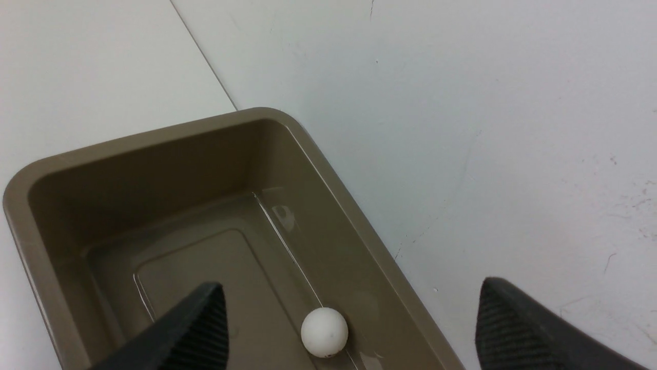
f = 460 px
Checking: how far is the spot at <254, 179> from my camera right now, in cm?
About 46.6 cm.
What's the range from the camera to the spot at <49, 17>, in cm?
About 51.4 cm.
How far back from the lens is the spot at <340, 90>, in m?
About 0.376 m.
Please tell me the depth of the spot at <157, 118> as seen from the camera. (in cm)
About 49.0 cm.
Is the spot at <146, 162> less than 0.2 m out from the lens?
No.
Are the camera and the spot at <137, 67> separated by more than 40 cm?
Yes.
